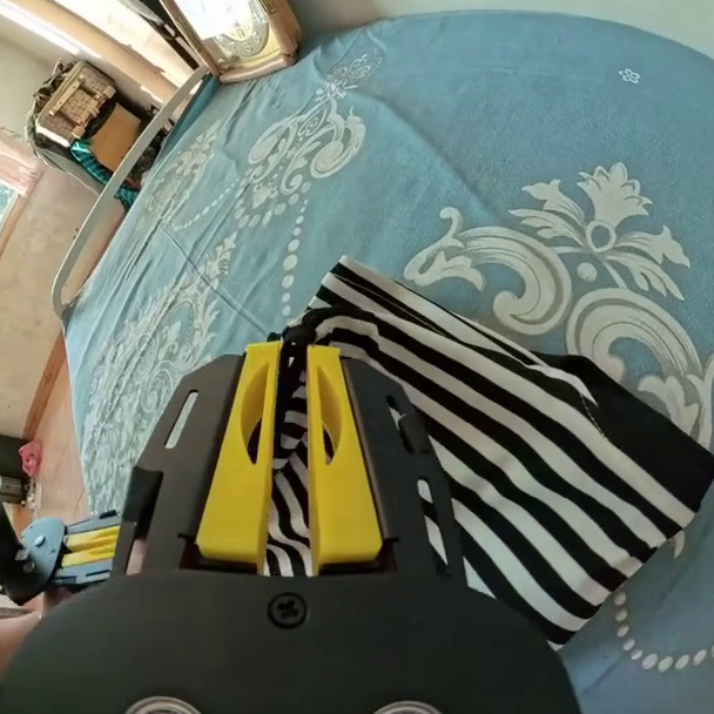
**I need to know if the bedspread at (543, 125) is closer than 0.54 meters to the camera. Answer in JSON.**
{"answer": true}

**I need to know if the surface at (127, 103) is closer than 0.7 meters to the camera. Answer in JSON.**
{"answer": false}

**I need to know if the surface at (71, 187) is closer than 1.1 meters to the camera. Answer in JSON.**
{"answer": false}

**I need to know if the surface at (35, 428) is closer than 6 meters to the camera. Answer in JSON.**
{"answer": true}

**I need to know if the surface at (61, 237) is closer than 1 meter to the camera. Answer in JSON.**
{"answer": false}

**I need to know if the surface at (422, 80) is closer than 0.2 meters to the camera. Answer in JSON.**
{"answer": false}

